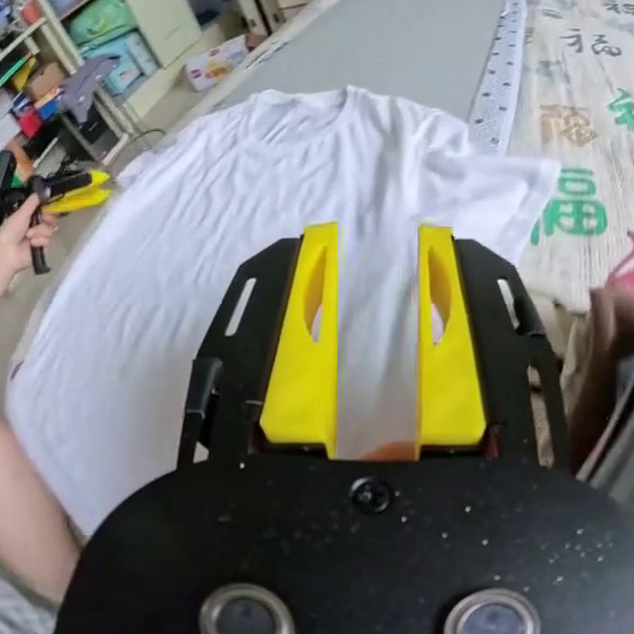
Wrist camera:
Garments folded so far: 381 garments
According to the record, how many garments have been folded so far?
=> The record states that 381 garments have been folded so far.
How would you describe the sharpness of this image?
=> Somewhat soft and slightly blurry
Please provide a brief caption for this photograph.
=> Gripper above a laid-out garment
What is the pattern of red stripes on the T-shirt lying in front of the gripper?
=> The T-shirt has no red stripes; it is plain white.
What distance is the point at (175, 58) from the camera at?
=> 189.7cm from the camera.
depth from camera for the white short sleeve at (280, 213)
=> About 38.8cm from the camera.
